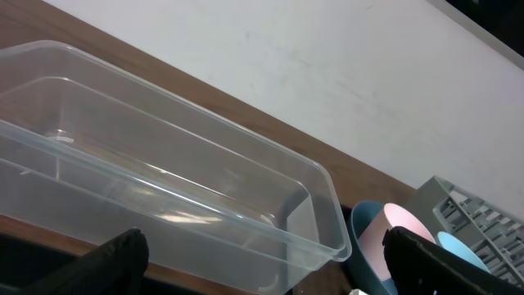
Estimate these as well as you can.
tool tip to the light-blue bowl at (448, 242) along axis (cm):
20.1
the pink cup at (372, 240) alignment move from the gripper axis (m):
right 0.135; down 0.177
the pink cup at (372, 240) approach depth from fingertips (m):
0.176
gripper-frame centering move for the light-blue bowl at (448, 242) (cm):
right 25.6; down 20.6
